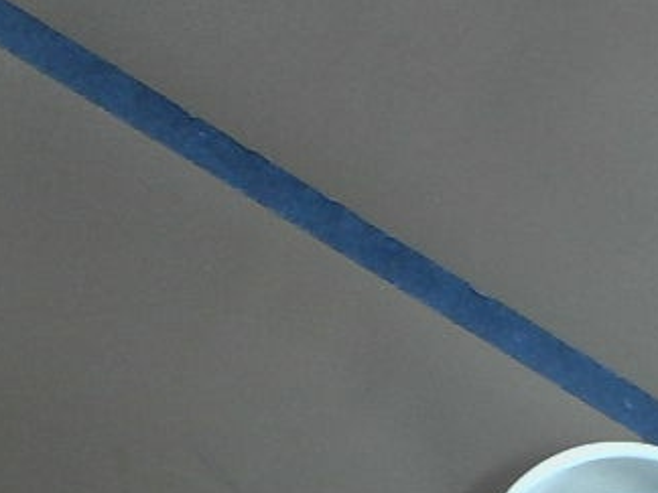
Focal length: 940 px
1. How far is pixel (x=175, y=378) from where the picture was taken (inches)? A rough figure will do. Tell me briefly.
The camera sees pixel (x=175, y=378) at a depth of 9 inches.
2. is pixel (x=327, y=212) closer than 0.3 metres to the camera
Yes.
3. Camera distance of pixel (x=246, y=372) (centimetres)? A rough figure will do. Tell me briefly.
The distance between the lens and pixel (x=246, y=372) is 23 centimetres.
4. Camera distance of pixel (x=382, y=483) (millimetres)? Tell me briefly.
The range from the camera to pixel (x=382, y=483) is 225 millimetres.
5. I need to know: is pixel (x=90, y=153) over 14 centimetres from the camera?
Yes.
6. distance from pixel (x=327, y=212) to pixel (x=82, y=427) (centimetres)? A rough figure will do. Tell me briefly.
Between pixel (x=327, y=212) and pixel (x=82, y=427), the distance is 7 centimetres.
